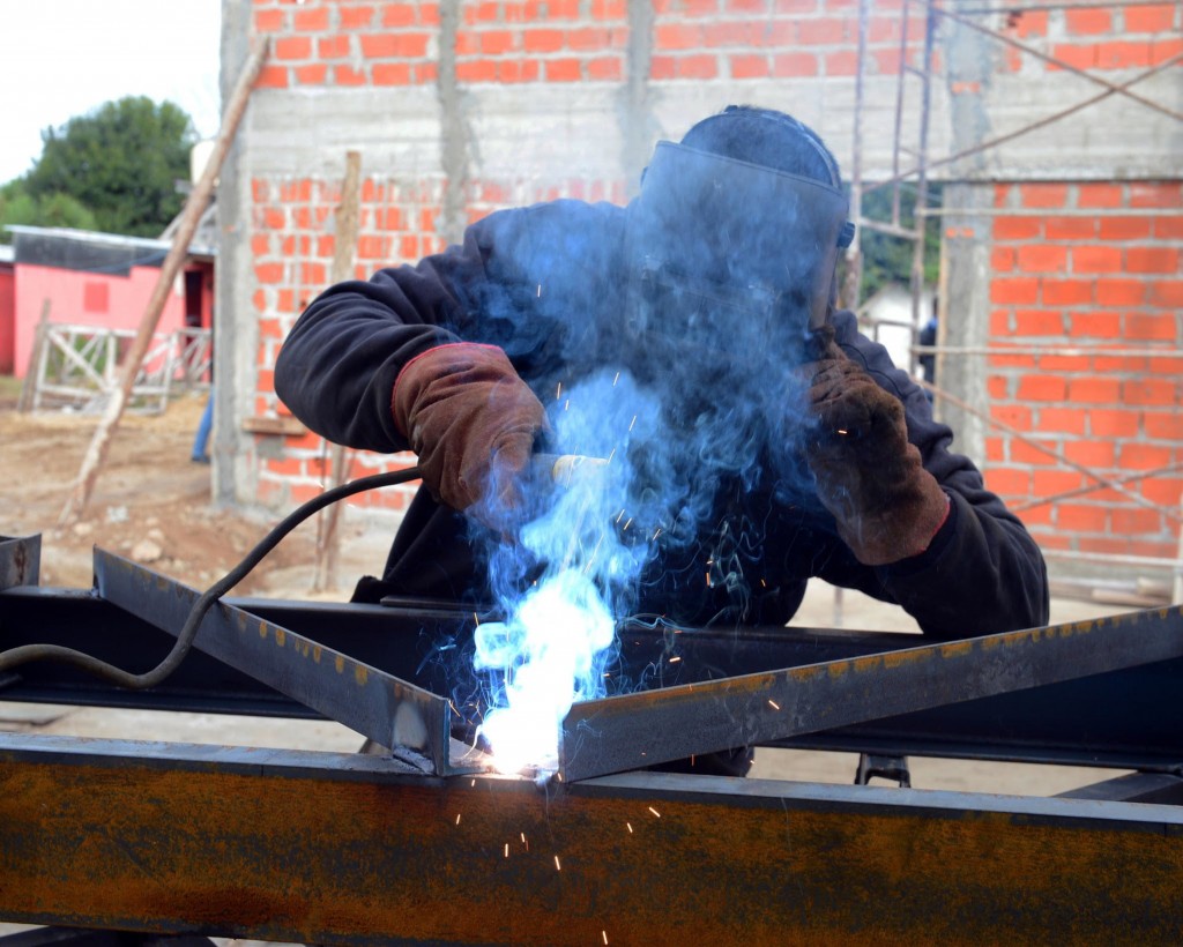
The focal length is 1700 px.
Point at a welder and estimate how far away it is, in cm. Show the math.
Pixel: (713, 372)
Endpoints: (324, 296), (1033, 544)
Span in the image = √((1033 − 324)² + (544 − 296)²) = 751 px
Actual span ≈ 81.7 cm
Depth = focal length × actual span ÷ span in the image = 1700 × 81.7 ÷ 751 = 184.9 cm
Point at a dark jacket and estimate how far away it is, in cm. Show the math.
Pixel: (583, 332)
Endpoints: (317, 302), (1044, 603)
Span in the image = √((1044 − 317)² + (603 − 302)²) = 787 px
Actual span ≈ 93.0 cm
Depth = focal length × actual span ÷ span in the image = 1700 × 93.0 ÷ 787 = 200.9 cm
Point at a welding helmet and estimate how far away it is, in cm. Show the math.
Pixel: (734, 241)
Endpoints: (677, 345), (795, 120)
Span in the image = √((795 − 677)² + (345 − 120)²) = 254 px
Actual span ≈ 26.2 cm
Depth = focal length × actual span ÷ span in the image = 1700 × 26.2 ÷ 254 = 175.4 cm
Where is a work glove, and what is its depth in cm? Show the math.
Pixel: (869, 461)
Endpoints: (819, 338), (906, 556)
Span in the image = √((906 − 819)² + (556 − 338)²) = 235 px
Actual span ≈ 23.8 cm
Depth = focal length × actual span ÷ span in the image = 1700 × 23.8 ÷ 235 = 172.2 cm
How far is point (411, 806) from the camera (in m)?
1.44
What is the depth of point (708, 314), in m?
1.73
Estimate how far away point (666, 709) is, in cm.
149.3
